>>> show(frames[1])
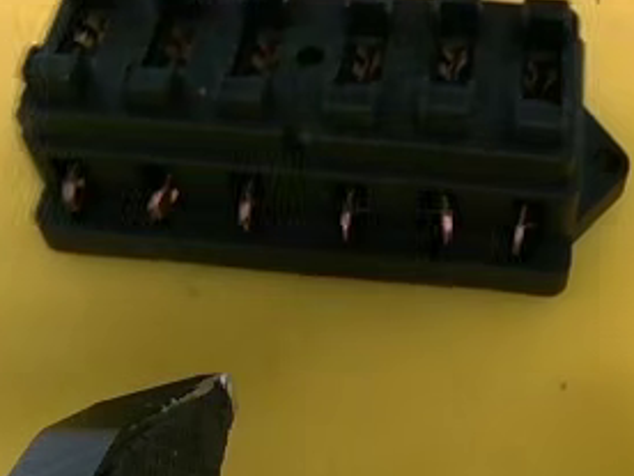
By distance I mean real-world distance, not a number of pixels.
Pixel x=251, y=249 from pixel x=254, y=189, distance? about 10 mm
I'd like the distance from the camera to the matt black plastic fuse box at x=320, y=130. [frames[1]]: about 139 mm
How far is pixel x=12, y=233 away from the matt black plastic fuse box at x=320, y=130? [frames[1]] about 59 mm
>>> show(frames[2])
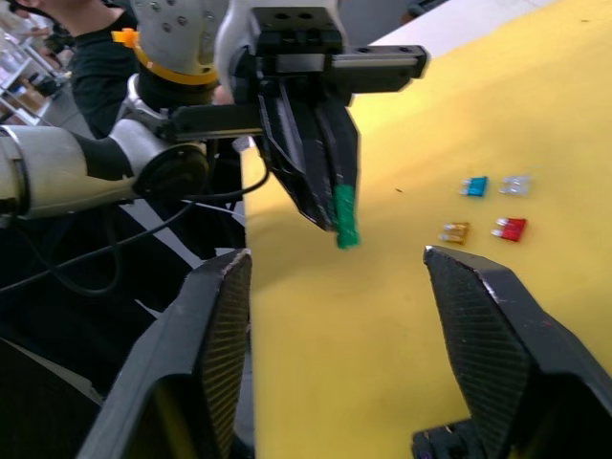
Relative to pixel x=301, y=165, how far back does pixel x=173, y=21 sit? about 94 mm
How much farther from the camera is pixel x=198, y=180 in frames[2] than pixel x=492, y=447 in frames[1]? 202 mm
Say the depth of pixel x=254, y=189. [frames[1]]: about 149 mm
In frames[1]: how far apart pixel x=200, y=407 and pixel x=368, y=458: about 42 mm
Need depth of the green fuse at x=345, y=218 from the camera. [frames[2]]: about 127 mm
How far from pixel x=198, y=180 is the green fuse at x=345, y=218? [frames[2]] about 234 mm
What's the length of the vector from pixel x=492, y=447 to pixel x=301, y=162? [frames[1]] about 52 mm
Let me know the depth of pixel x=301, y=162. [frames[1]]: about 143 mm
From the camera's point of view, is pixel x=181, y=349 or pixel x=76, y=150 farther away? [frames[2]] pixel x=76, y=150
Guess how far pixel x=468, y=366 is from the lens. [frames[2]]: about 76 mm
